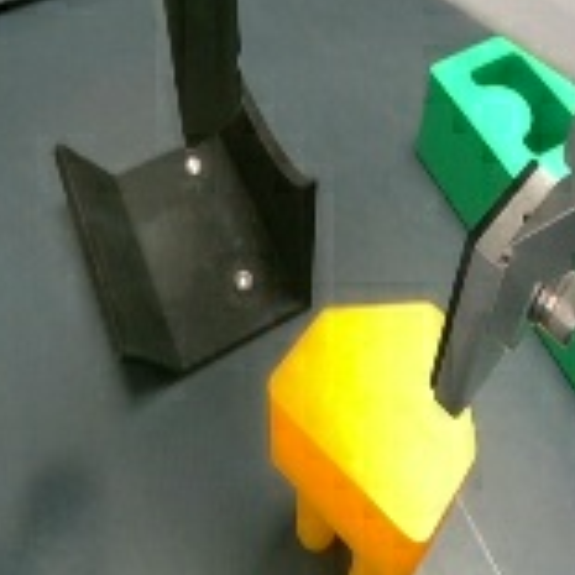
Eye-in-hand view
### How far is the spot at (246, 458) from where the picture was taken?
Roughly 0.286m

### Along the viewing direction, how far away is the spot at (172, 298)?
Roughly 0.323m

### Work out how far the spot at (1, 550) is from the camera's viewpoint.
Roughly 0.263m

### quick check: the spot at (443, 16) or the spot at (510, 491) closer to cam?
The spot at (510, 491)

### Measure the spot at (443, 16) to the spot at (324, 498), straight line.
Roughly 0.356m

### I want the depth gap: how far behind the spot at (324, 498) is the spot at (517, 447)?
Roughly 0.095m

